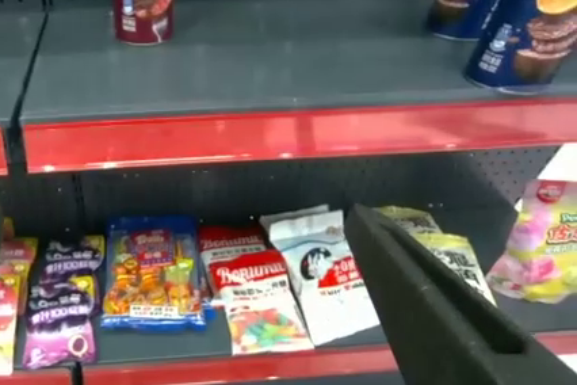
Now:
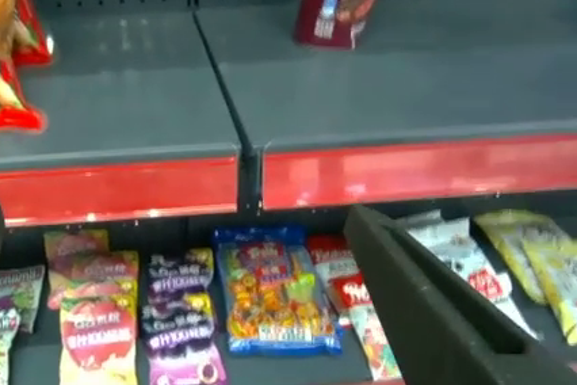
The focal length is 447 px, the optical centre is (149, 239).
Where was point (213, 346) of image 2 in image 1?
[87, 322]
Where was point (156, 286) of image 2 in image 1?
[48, 269]
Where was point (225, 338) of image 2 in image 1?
[99, 315]
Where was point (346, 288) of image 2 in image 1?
[218, 271]
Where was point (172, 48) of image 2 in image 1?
[9, 41]
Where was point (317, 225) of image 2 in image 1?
[212, 216]
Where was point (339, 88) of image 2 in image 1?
[126, 73]
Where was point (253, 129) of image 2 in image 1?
[27, 105]
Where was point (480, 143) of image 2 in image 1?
[214, 116]
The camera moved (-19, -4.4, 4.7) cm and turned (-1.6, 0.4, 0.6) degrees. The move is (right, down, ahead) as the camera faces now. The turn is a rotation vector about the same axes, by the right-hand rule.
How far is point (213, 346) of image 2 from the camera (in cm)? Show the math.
Same point in image 1: (87, 322)
Lens distortion: small
Without the rotation = (87, 322) rotated by (1.6, -0.4, -0.6) degrees = (85, 310)
Disparity in x = 85 - 213 = -128 px
Pixels from centre = 85 - 149 = -64 px
Depth = (focal length * move right - pixels from centre * move ahead) / disparity = (447 * (-19) - (-64) * 4.7) / (-128) = (-8493 - (-300.8)) / (-128) = -8192.2 / (-128) = 64.0 cm
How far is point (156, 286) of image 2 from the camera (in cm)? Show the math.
Same point in image 1: (48, 269)
Lens distortion: small
Without the rotation = (48, 269) rotated by (1.6, -0.4, -0.6) degrees = (45, 258)
Disparity in x = 45 - 156 = -111 px
Pixels from centre = 45 - 149 = -104 px
Depth = (focal length * move right - pixels from centre * move ahead) / disparity = (447 * (-19) - (-104) * 4.7) / (-111) = (-8493 - (-488.8)) / (-111) = -8004.2 / (-111) = 72.1 cm
